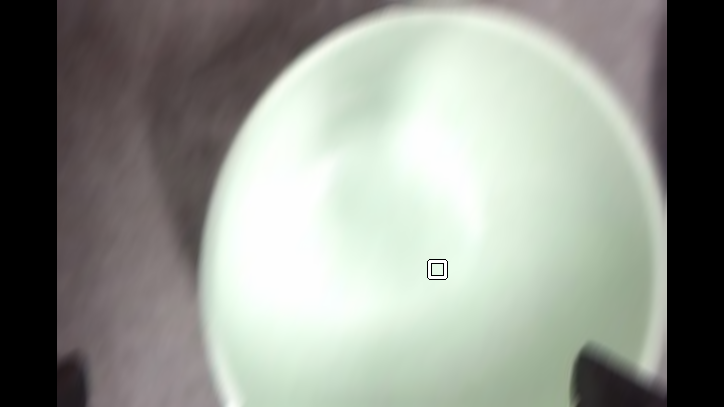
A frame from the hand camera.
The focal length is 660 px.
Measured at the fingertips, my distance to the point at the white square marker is 10.8 cm.
